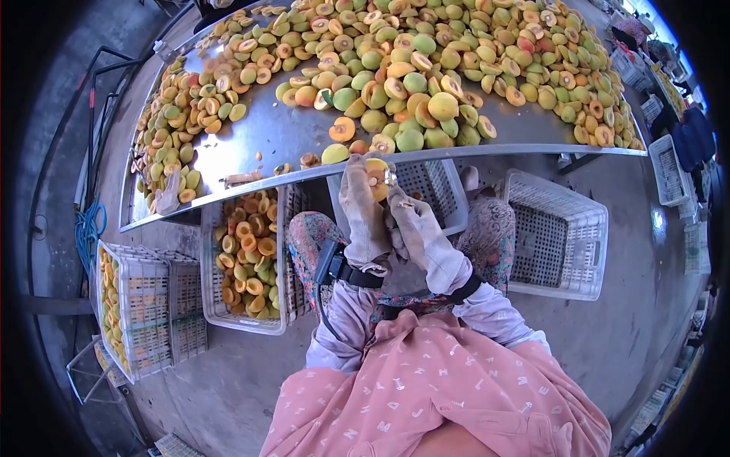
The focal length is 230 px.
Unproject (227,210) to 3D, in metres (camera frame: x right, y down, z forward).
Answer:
(-0.564, -0.058, 0.798)

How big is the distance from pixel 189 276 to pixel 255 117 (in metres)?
0.732

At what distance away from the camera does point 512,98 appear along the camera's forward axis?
463 mm

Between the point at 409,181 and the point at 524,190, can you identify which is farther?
the point at 409,181

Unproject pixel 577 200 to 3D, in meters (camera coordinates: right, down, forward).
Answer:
(0.745, -0.090, 0.587)

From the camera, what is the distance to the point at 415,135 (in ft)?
1.475

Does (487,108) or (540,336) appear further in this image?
(487,108)

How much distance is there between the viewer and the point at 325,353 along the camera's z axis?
0.308m

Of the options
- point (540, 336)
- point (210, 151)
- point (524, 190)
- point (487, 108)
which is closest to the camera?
point (540, 336)

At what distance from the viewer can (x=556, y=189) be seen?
580mm

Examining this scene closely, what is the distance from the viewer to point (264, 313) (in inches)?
27.02

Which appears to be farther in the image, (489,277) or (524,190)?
(524,190)

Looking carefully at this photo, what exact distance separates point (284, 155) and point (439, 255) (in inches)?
17.69

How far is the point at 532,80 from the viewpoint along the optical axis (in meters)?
0.463

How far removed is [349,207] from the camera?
0.325 m

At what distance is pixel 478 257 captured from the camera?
42.1cm

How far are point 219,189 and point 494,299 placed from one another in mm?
682

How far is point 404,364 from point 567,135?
72.8cm

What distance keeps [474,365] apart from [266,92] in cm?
80.6

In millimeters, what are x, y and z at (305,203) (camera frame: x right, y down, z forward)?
(-251, -83, 876)

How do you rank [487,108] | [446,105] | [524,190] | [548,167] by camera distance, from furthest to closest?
[548,167] > [524,190] > [487,108] > [446,105]

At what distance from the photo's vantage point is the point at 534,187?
634mm

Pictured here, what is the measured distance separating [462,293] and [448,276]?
0.126 ft
